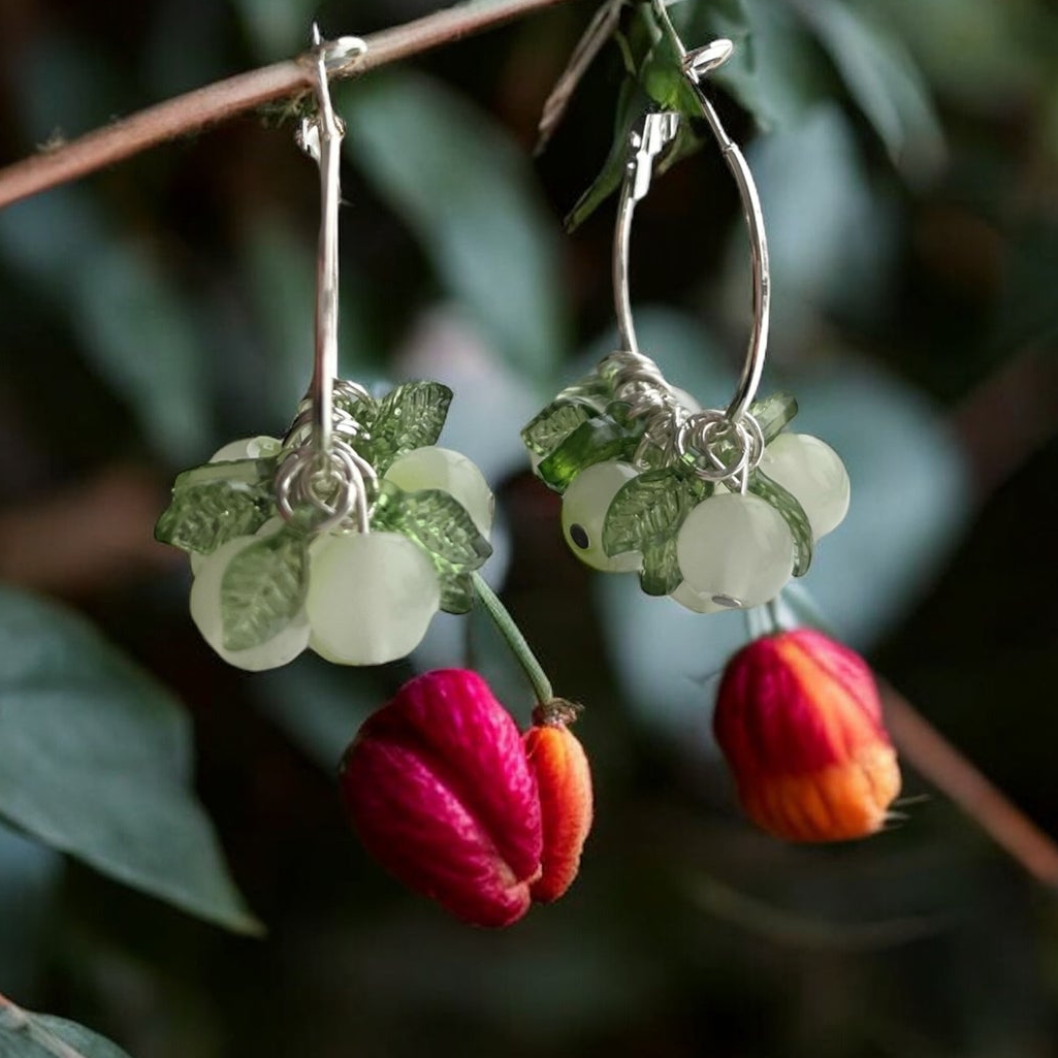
How much is the distance from the silver hoop earring near column 684, row 451 to the silver jump ring near column 324, row 484 (centimetres)? Answer in a sentence. The distance of the silver hoop earring near column 684, row 451 from the silver jump ring near column 324, row 484 is about 2.4 cm.
